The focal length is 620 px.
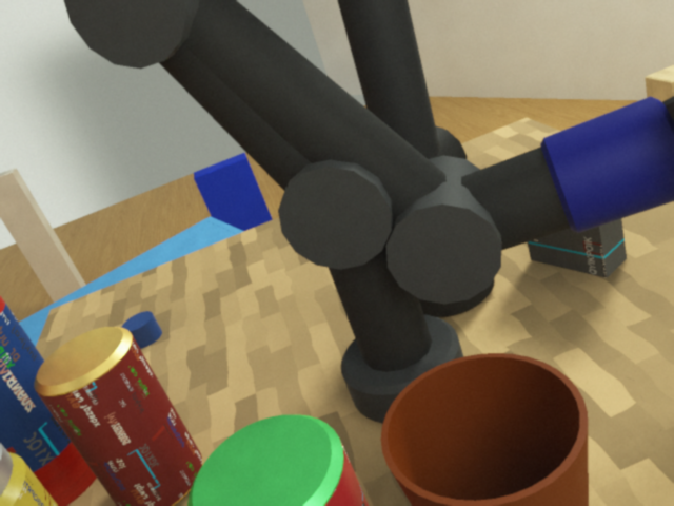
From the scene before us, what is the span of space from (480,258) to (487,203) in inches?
1.24

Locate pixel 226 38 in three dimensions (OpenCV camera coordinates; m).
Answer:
(-0.059, -0.115, 0.334)

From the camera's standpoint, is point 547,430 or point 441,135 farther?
point 441,135

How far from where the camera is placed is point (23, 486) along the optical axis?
0.335m

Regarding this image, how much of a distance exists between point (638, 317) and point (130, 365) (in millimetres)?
352

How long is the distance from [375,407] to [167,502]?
155mm

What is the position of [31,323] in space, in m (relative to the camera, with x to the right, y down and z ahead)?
(-0.723, 0.166, 1.475)

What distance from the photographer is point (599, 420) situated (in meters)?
0.380

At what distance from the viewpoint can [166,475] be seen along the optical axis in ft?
1.379

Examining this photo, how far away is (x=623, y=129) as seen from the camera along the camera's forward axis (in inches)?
13.02

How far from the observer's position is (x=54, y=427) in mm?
457

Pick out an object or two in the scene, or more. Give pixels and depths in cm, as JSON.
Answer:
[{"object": "cylinder", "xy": [143, 328], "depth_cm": 63.5}, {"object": "can", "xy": [119, 417], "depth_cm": 39.2}]

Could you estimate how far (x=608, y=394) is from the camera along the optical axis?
39.5cm

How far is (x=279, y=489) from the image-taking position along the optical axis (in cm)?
26.4

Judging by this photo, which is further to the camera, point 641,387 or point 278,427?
point 641,387

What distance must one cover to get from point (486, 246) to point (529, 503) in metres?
0.158

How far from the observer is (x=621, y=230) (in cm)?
49.6

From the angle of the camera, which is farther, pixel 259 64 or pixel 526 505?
pixel 259 64
